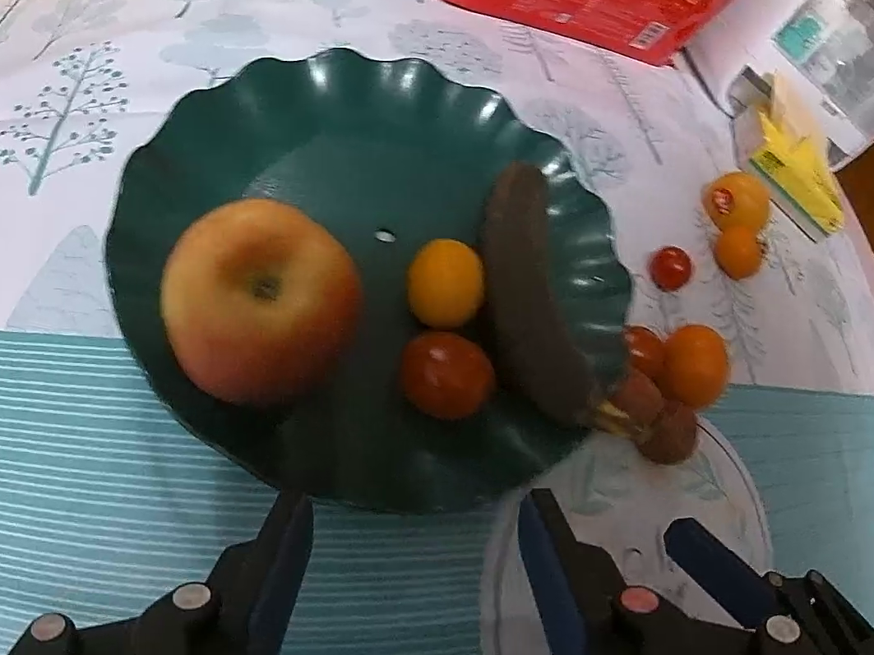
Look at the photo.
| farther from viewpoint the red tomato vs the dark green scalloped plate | The dark green scalloped plate |
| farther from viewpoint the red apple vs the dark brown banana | The dark brown banana |
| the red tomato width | 36 mm |
